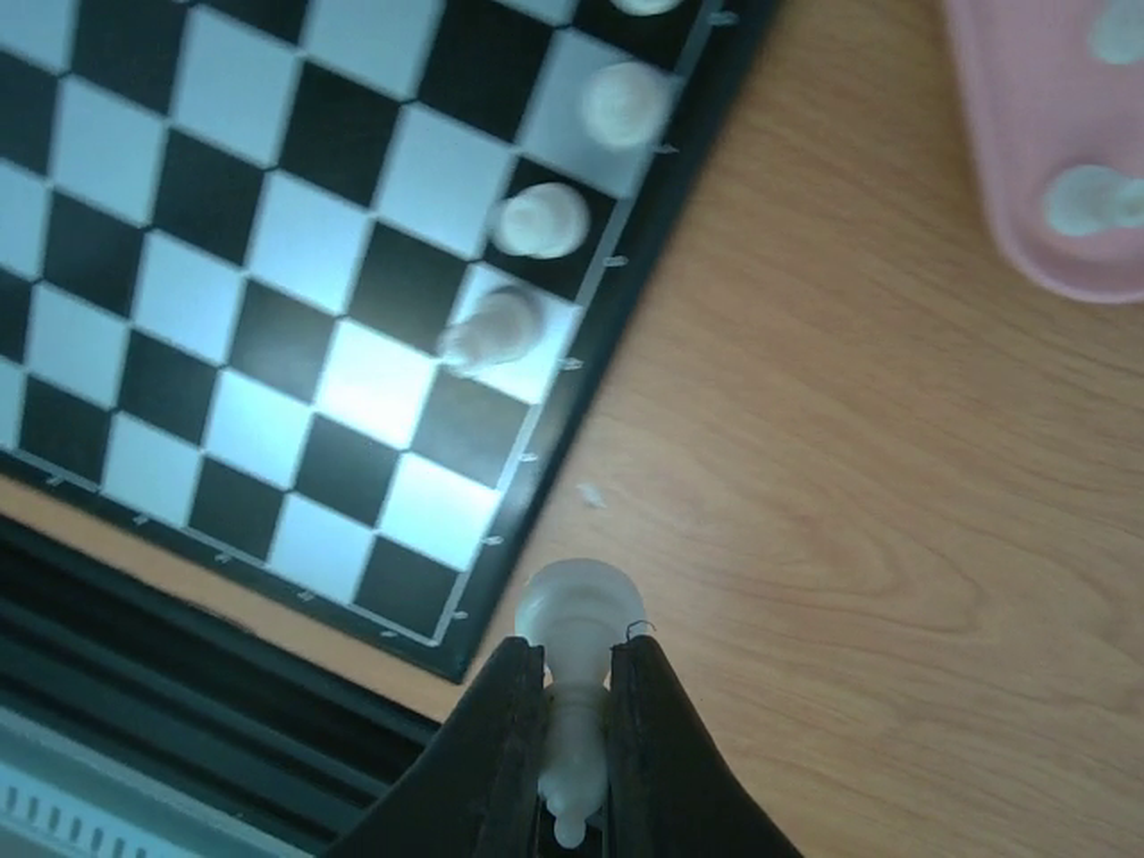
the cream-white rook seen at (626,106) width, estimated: 0.9 in
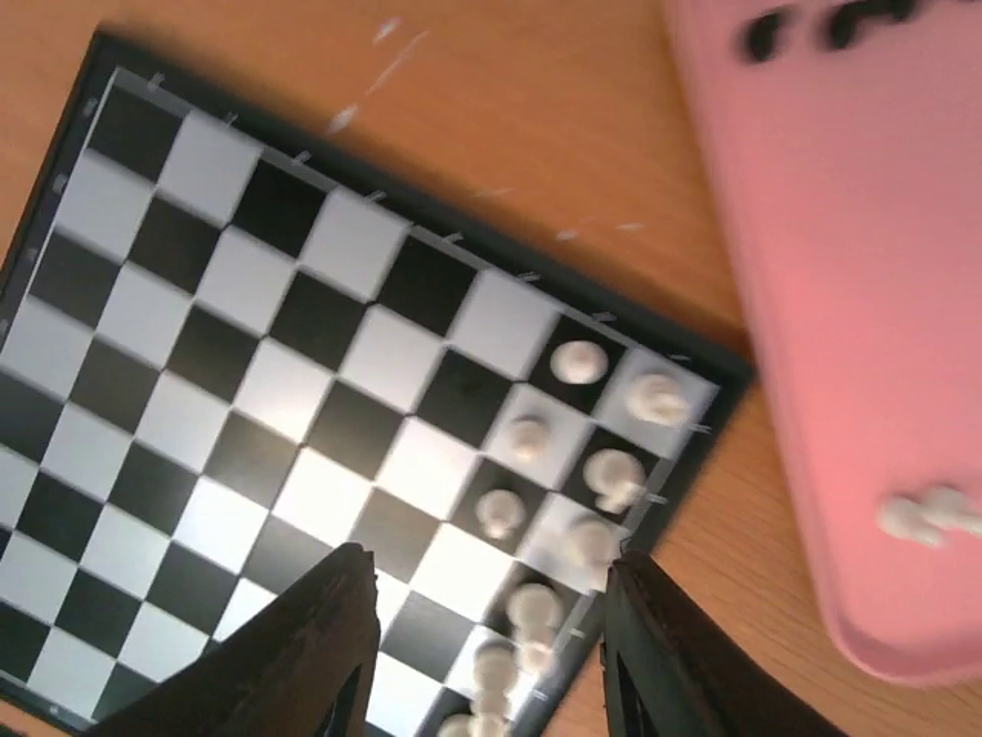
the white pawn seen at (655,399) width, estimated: 0.9 in
